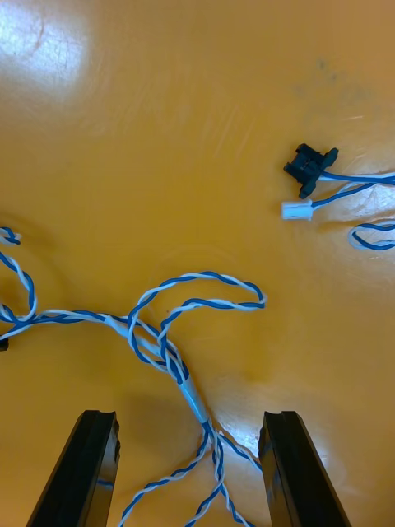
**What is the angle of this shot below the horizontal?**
73°.

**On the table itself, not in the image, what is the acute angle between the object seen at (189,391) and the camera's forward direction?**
19°.

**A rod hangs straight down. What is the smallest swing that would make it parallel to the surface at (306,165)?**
77°.

